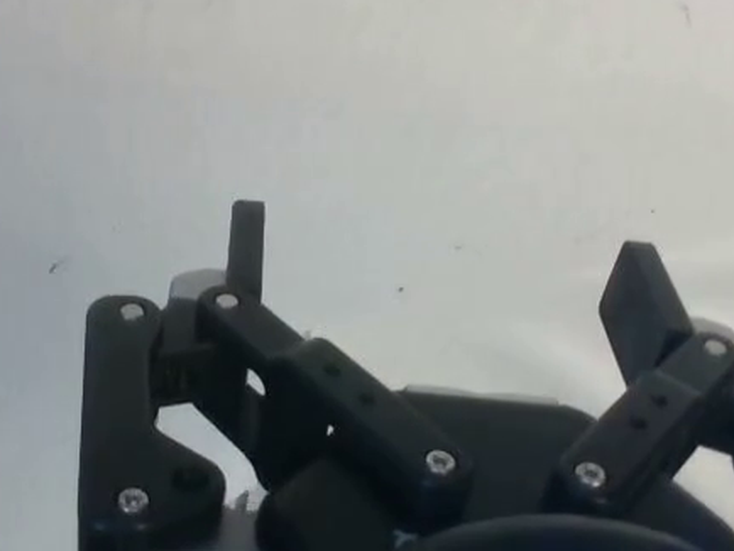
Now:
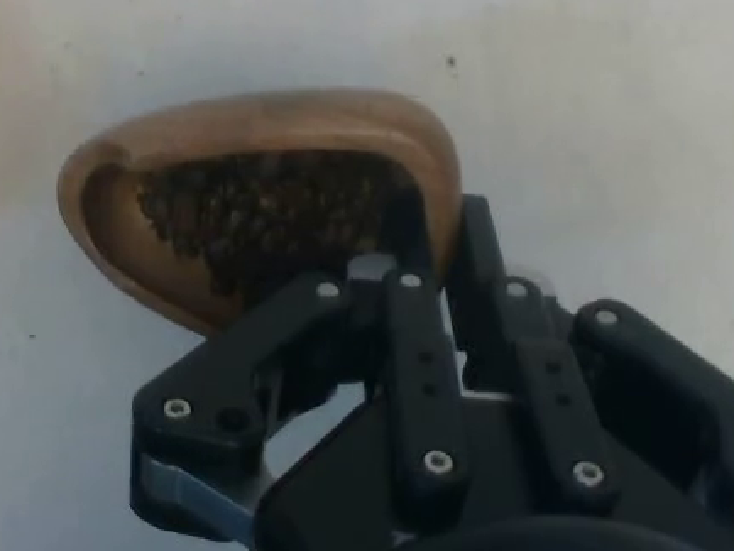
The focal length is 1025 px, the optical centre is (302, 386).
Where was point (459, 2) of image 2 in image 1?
out of view
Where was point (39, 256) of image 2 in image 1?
out of view
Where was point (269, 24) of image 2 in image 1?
out of view
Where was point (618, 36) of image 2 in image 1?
out of view
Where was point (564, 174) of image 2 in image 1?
out of view
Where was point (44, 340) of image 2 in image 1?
out of view
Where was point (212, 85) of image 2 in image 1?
out of view
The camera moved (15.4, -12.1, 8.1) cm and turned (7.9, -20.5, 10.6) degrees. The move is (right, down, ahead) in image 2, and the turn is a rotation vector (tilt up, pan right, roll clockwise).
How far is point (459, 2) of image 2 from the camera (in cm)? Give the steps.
Same point in image 1: out of view, so can't triangulate
Depth by eye ≈ 31.3 cm
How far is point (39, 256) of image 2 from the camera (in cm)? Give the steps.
Same point in image 1: out of view, so can't triangulate
Depth by eye ≈ 38.7 cm
